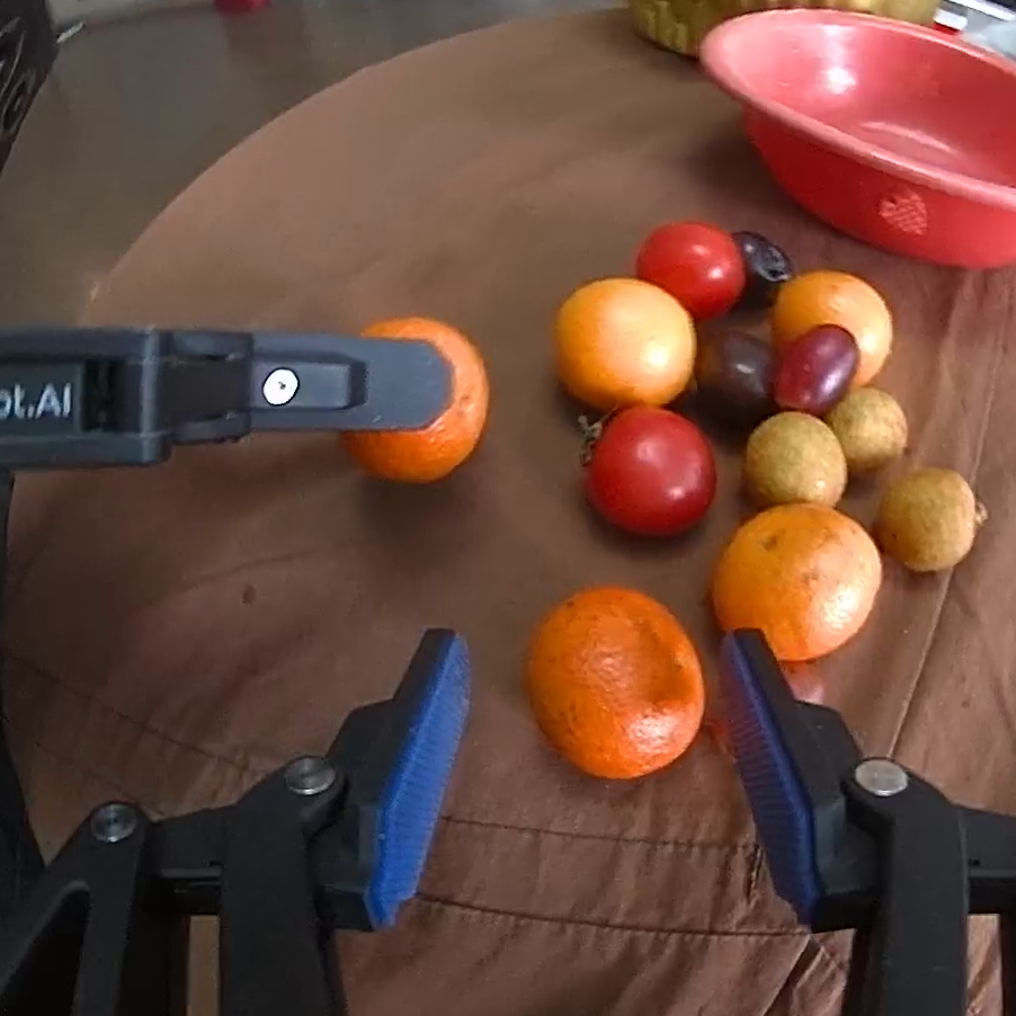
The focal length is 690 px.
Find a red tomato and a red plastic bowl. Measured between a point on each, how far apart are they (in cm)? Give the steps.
Red tomato: pixel (648, 480), depth ≈ 16.1 cm
Red plastic bowl: pixel (917, 140), depth ≈ 30.0 cm
Difference in the image plane ≈ 23.3 cm
Depth difference = 30.0 − 16.1 = 13.9 cm
Total distance = √(difference in the image plane² + depth difference²) = √(23.3² + 13.9²) = 27.1 cm
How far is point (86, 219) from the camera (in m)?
1.31
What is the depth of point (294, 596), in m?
0.17
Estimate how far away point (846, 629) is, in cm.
13.7
